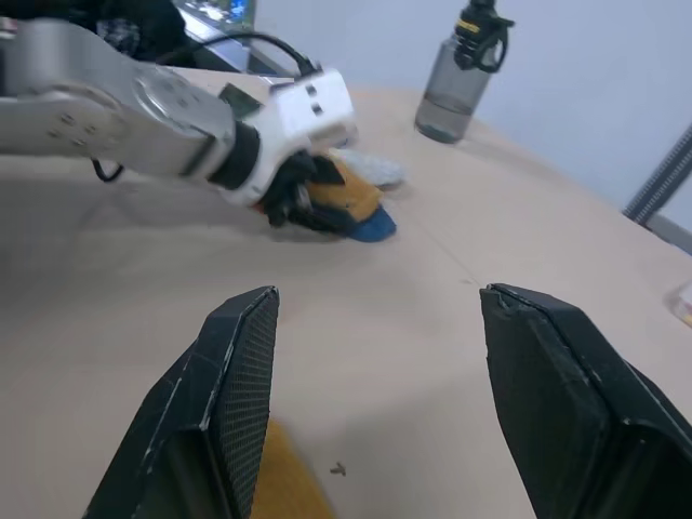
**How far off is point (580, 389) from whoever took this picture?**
The depth is 2.4 inches.

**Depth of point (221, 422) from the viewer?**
Roughly 2.4 inches from the viewpoint.

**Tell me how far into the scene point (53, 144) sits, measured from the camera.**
Its depth is about 8.8 inches.

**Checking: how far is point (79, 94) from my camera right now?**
About 8.3 inches from the camera.

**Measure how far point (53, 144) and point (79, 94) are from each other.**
Approximately 1.3 inches.

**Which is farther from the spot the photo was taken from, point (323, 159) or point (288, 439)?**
It would be point (323, 159).

